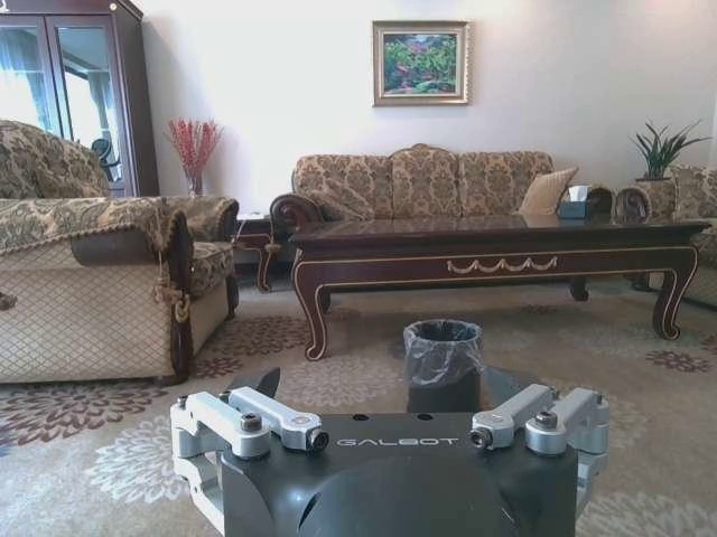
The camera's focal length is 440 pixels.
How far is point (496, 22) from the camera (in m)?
3.552
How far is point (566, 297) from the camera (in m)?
2.664
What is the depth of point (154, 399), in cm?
147.6
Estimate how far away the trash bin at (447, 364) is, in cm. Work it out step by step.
Real size ~ 21.3 cm
Edges: (405, 366), (481, 364)
Apparent size = sqrt((481 - 405)**2 + (366 - 364)**2) = 76 px
Distance from the camera = focal length * real size / apparent size = 440 * 21.3 / 76 = 123.3 cm
